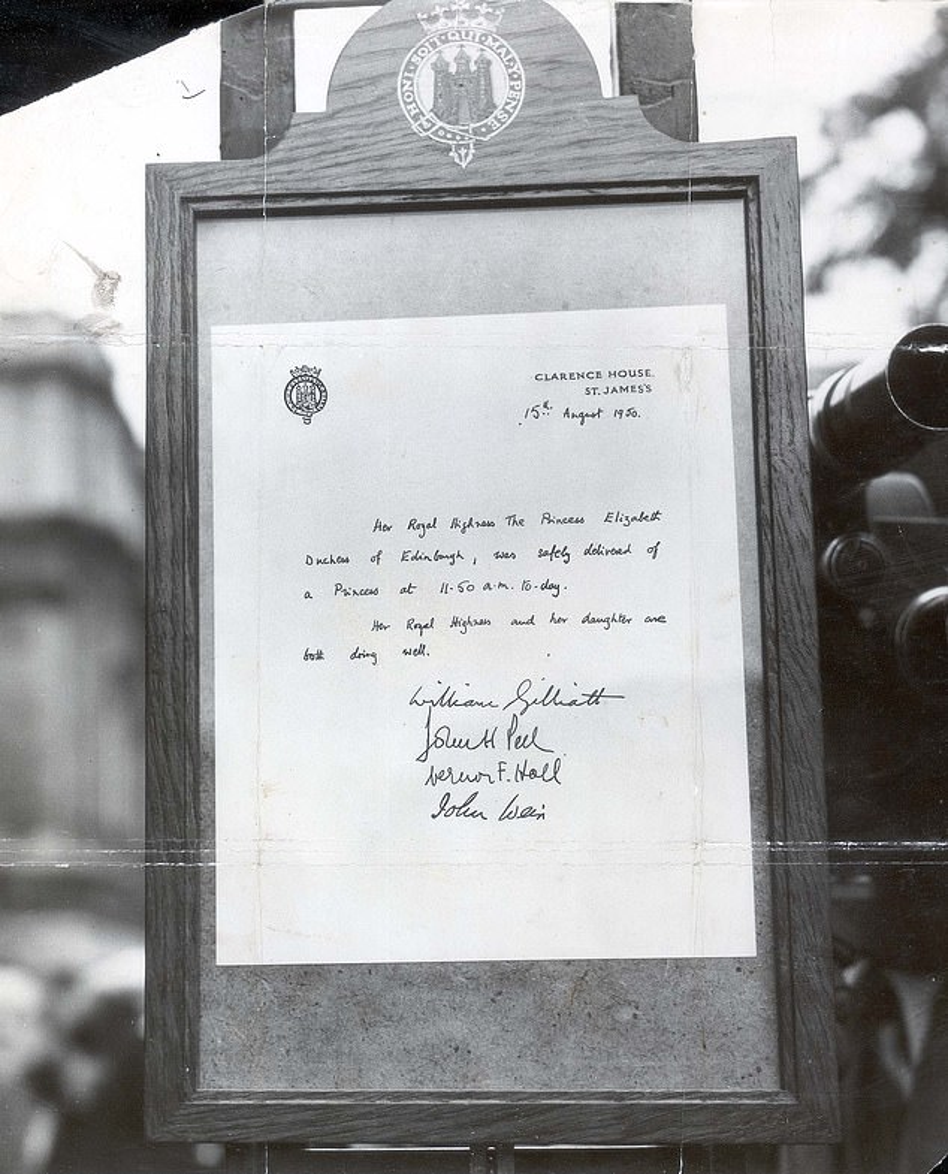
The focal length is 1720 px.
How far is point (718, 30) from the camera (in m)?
0.626
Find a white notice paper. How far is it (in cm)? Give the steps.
Pixel: (479, 639)
Endpoints: (470, 320), (483, 957)
Span in pixels = sqrt((483 - 470)^2 + (957 - 320)^2) = 637 px
Real span: about 22.8 cm
Depth = focal length * real span / span in pixels = 1720 * 22.8 / 637 = 61.6 cm
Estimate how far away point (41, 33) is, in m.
0.645
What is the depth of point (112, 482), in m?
0.622
